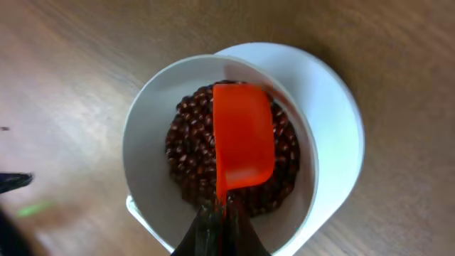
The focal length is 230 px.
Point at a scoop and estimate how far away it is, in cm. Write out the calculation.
Location: (242, 113)
Opposite edges: (241, 83), (246, 186)
Size in pixels = √((246 - 241)² + (186 - 83)²) = 103 px
Real size ≈ 5.6 cm
Depth = focal length · real size / size in pixels = 230 · 5.6 / 103 = 12.5 cm
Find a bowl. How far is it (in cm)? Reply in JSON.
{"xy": [168, 213], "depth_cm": 15.7}
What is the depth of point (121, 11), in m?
0.245
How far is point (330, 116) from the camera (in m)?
0.141
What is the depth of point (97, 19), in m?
0.258
